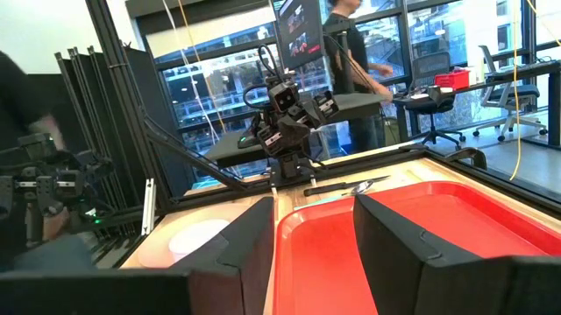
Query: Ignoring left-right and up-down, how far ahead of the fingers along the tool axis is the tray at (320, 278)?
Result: It's 21.4 cm.
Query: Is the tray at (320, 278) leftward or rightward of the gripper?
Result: Right, as far as I can tell.
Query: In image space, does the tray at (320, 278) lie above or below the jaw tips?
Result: The tray at (320, 278) appears below the jaw tips in the picture.
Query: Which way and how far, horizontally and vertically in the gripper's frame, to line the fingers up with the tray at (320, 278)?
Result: You'd move 3.6 cm to the right and 23.8 cm down.
